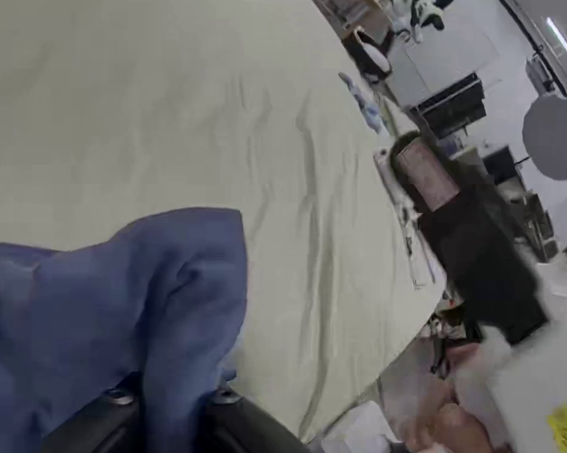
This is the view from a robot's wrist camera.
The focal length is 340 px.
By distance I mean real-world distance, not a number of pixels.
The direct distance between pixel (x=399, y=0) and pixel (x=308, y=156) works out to 421.2 cm.
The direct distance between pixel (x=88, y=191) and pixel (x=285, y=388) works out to 25.3 cm.
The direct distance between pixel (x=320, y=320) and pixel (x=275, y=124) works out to 25.5 cm.
